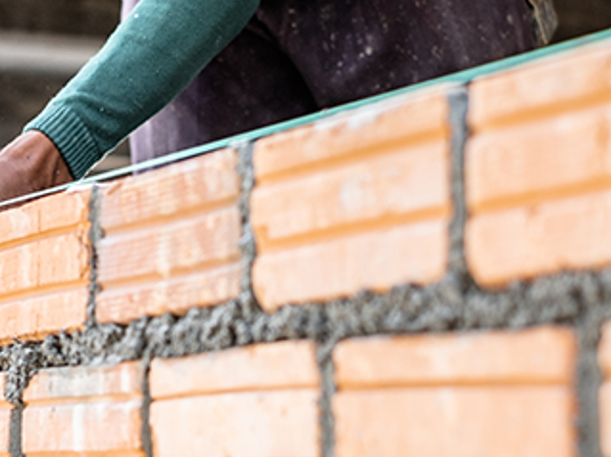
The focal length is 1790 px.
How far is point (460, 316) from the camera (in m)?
0.729
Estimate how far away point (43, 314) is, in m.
0.931
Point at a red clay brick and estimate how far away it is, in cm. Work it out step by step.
Position in the image: (458, 358)
Opposite edges: (336, 364), (575, 354)
Apparent size = sqrt((575 - 336)^2 + (364 - 354)^2) = 239 px
Actual size ≈ 9.6 cm
Distance from the camera = focal length * actual size / apparent size = 1790 * 9.6 / 239 = 71.9 cm
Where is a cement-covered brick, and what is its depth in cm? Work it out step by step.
Position in the image: (353, 203)
Opposite edges: (255, 287), (449, 123)
Apparent size = sqrt((449 - 255)^2 + (287 - 123)^2) = 254 px
Actual size ≈ 10.8 cm
Distance from the camera = focal length * actual size / apparent size = 1790 * 10.8 / 254 = 76.1 cm
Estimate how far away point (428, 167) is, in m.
0.738
